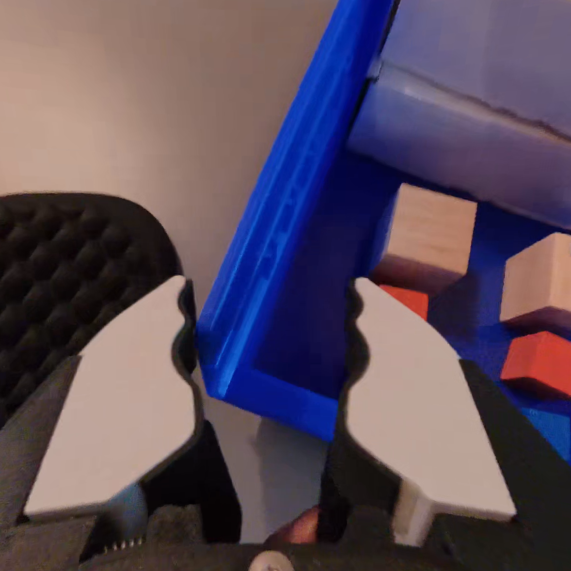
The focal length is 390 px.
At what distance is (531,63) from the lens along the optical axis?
172 millimetres

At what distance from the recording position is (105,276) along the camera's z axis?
0.631 ft

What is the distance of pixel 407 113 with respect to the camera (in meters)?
0.21

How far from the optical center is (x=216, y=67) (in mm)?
262

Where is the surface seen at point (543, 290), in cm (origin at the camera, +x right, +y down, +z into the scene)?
(12.3, 0.3, 19.2)

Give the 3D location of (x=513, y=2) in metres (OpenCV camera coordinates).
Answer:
(0.085, -0.106, 0.157)

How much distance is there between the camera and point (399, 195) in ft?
0.64

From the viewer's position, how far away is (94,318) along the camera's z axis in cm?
18.6

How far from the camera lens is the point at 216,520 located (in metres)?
0.18

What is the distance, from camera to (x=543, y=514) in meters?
0.06

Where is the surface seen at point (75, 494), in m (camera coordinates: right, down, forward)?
(-0.034, 0.034, 0.060)

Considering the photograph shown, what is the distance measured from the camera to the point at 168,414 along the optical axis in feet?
0.24

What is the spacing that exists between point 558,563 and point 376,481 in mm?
26
